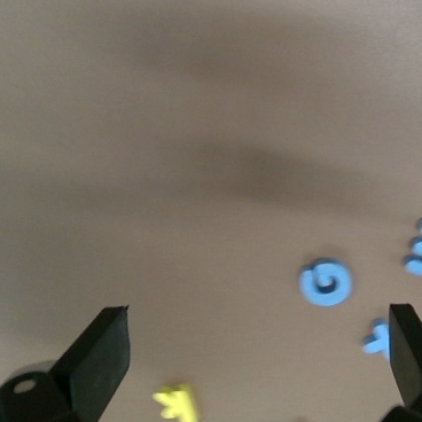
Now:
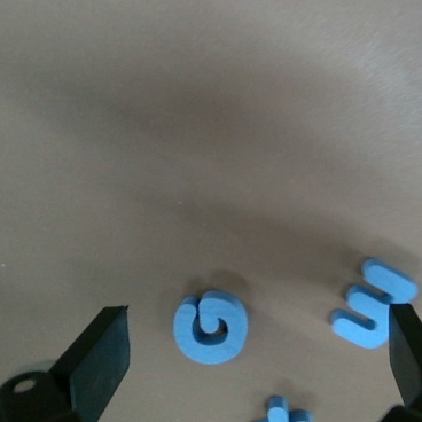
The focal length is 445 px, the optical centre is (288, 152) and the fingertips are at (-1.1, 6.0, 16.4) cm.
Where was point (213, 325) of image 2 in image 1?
[327, 280]
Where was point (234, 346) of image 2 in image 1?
[345, 291]
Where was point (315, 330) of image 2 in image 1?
[395, 271]
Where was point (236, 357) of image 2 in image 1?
[347, 297]
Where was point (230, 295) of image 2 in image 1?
[335, 260]
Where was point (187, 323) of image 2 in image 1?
[308, 283]
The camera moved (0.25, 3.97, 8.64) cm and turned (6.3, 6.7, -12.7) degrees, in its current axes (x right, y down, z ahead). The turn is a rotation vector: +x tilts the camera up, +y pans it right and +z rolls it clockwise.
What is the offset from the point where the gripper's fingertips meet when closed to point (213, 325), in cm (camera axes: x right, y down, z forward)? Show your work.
In image 1: (327, 280)
Lens distortion: small
Without the rotation = (327, 280) rotated by (-6.3, -6.7, 12.7) degrees = (240, 335)
Shift in x = 240 - 213 = 27 px
Pixels from centre = 240 - 288 = -48 px
Depth = (focal length × move right - pixels from centre × move ahead) / shift = (445 × 0.25 - (-48) × 8.64) / 27 = (111.25 - (-414.72)) / 27 = 525.97 / 27 = 19.5 cm
Right of the camera = (x - centre x) × depth / focal length = (213 - 288) × 19.5 / 445 = -3.3 cm
Down from the camera = (y - centre y) × depth / focal length = (325 - 152) × 19.5 / 445 = 7.6 cm
Offset = (right, down, depth) - fingertips = (-3.3, 7.6, 19.5) - (-1.1, 6.0, 16.4) = (-2.2, 1.6, 3.1) cm
Is that point where the fingertips would close? no
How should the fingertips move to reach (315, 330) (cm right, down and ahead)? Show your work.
In image 1: (395, 271)
Lens distortion: small
Without the rotation = (395, 271) rotated by (-6.3, -6.7, 12.7) degrees = (310, 338)
Shift in y = 338 - 330 = 8 px, too small to triangulate
Depth by eye ≈ 19.8 cm
Right of the camera = (x - centre x) × depth / focal length = (315 - 288) × 19.8 / 445 = 1.2 cm
Down from the camera = (y - centre y) × depth / focal length = (330 - 152) × 19.8 / 445 = 7.9 cm
Offset = (right, down, depth) - fingertips = (1.2, 7.9, 19.8) - (-1.1, 6.0, 16.4) = (2.3, 1.9, 3.4) cm
Is that point where the fingertips would close? no
